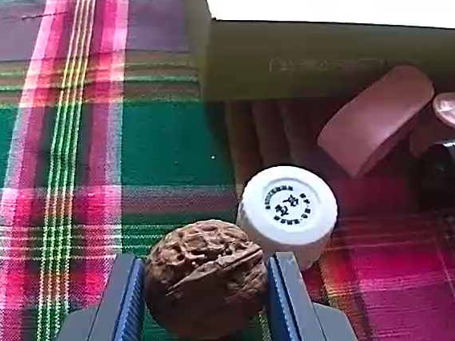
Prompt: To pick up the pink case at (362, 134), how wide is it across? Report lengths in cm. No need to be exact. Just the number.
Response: 2

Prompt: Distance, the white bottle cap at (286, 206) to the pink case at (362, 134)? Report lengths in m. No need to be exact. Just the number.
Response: 0.04

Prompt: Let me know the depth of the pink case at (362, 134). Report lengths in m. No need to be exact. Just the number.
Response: 0.15

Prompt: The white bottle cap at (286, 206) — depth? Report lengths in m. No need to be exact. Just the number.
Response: 0.13

